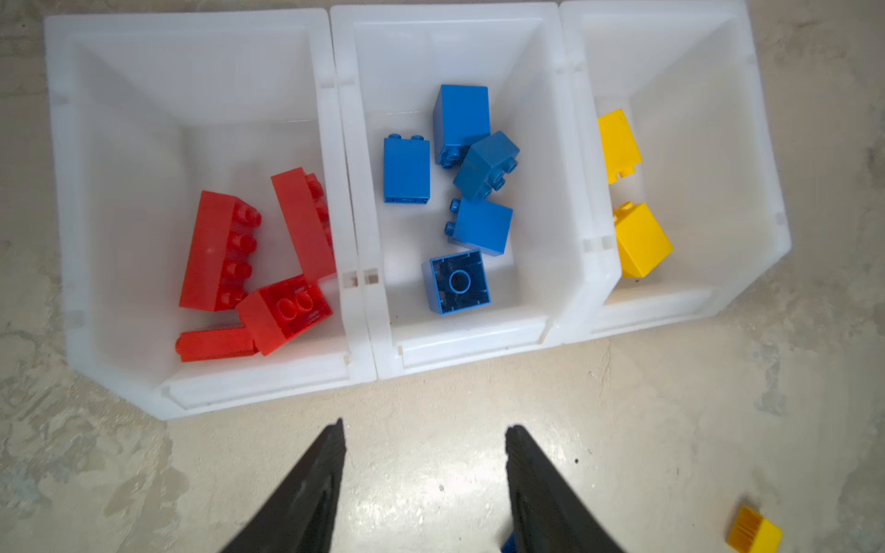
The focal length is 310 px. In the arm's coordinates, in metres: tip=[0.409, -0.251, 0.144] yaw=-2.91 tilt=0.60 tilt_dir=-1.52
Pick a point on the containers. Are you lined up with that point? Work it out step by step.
Containers: at (459, 349)
Spot straight below the gripper: (406, 379)
Gap right in the picture: about 0.031 m
Gap up in the picture: about 0.017 m
Picture right, in the arm's axes = (cos(yaw), sin(yaw)) = (cos(-2.91), sin(-2.91)) = (-0.973, -0.230)
Picture up, in the arm's axes = (-sin(yaw), cos(yaw)) = (0.230, -0.973)
Move = gap right * picture right + gap up * picture up = 0.031 * (-0.973, -0.230) + 0.017 * (0.230, -0.973) = (-0.026, -0.024) m
New position = tip + move = (0.409, -0.251) + (-0.026, -0.024) = (0.383, -0.275) m
Distance to move = sqrt((-0.026)^2 + (-0.024)^2) = 0.035 m
Lined up (within 0.02 m)? 0.035 >= 0.02, so no
